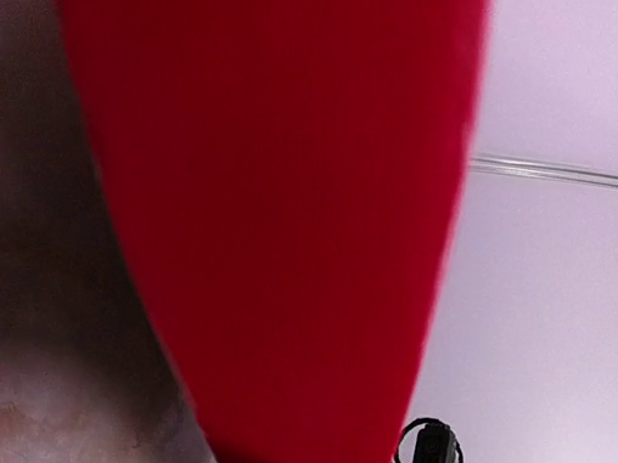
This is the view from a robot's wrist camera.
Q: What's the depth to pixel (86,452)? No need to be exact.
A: 12 cm, roughly.
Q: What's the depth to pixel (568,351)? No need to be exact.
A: 73 cm, roughly.
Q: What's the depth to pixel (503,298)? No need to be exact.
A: 79 cm, roughly.
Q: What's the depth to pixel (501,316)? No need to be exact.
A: 78 cm, roughly.
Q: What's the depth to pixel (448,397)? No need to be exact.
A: 73 cm, roughly.
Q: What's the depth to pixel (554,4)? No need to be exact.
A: 49 cm, roughly.
